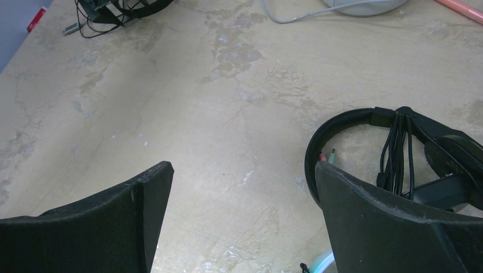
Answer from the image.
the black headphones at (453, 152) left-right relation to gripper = right
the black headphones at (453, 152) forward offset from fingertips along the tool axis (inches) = 2.6
